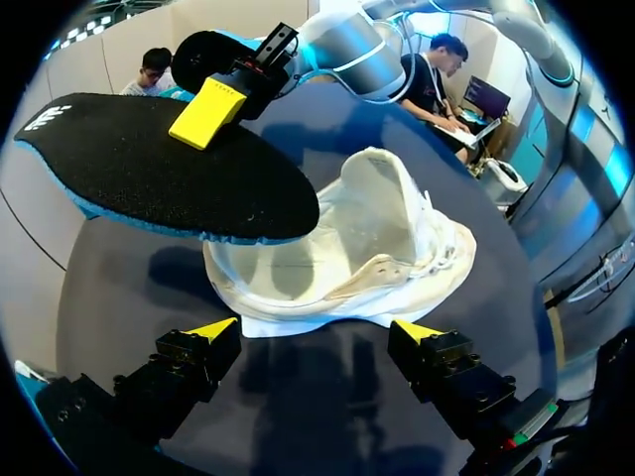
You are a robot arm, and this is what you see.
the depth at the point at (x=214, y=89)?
Maybe 0.077 metres.
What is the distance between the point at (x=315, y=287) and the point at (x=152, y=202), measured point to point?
Close to 0.169 metres.
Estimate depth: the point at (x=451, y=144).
The point at (x=451, y=144) sits about 0.901 metres away.
